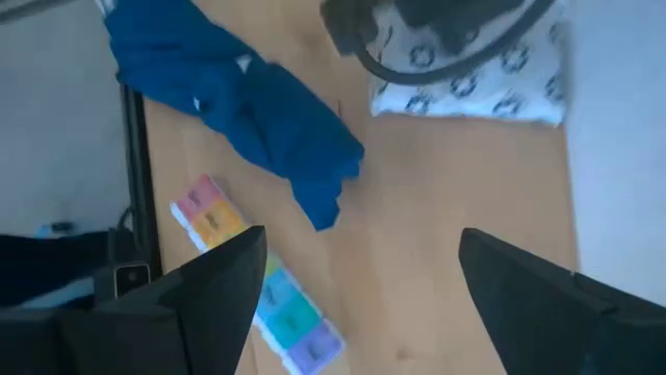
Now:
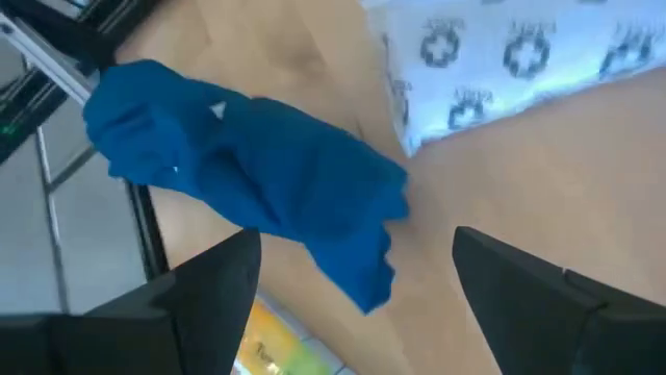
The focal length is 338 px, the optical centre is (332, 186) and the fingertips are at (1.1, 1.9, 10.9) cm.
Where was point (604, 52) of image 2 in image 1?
[498, 100]
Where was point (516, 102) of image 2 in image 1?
[447, 110]
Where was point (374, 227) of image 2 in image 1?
[335, 180]
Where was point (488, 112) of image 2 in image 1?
[430, 109]
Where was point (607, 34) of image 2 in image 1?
[504, 91]
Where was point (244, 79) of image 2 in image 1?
[261, 38]
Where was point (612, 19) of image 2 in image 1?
[508, 83]
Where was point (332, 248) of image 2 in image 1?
[306, 187]
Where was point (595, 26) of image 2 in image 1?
[500, 84]
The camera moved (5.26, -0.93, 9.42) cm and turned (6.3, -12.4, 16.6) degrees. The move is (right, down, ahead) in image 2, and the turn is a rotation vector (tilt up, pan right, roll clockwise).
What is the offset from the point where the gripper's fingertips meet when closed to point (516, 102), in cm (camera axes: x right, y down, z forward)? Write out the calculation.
Match in image 1: (447, 110)
Lens distortion: small
With the camera's turn undone = (447, 110) rotated by (-6.3, 12.4, -16.6) degrees = (507, 100)
Shift in x = 507 - 516 = -9 px, too small to triangulate
Depth by eye: about 20.2 cm
Right of the camera = (x - centre x) * depth / focal length = (516 - 332) * 20.2 / 338 = 11.0 cm
Down from the camera = (y - centre y) * depth / focal length = (102 - 186) * 20.2 / 338 = -5.0 cm
From the fingertips = (right, down, depth) - fingertips = (11.0, -5.0, 20.2) - (1.1, 1.9, 10.9) = (9.9, -6.9, 9.3) cm
Is that point where the fingertips would close? no
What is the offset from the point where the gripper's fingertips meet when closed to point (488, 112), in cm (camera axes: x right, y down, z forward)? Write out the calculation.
Match in image 1: (430, 109)
Lens distortion: small
With the camera's turn undone = (430, 109) rotated by (-6.3, 12.4, -16.6) degrees = (488, 105)
Shift in y = 105 - 112 = -7 px, too small to triangulate
Depth by eye: about 20.5 cm
Right of the camera = (x - centre x) * depth / focal length = (488 - 332) * 20.5 / 338 = 9.5 cm
Down from the camera = (y - centre y) * depth / focal length = (112 - 186) * 20.5 / 338 = -4.5 cm
From the fingertips = (right, down, depth) - fingertips = (9.5, -4.5, 20.5) - (1.1, 1.9, 10.9) = (8.4, -6.4, 9.6) cm
Is that point where the fingertips would close? no
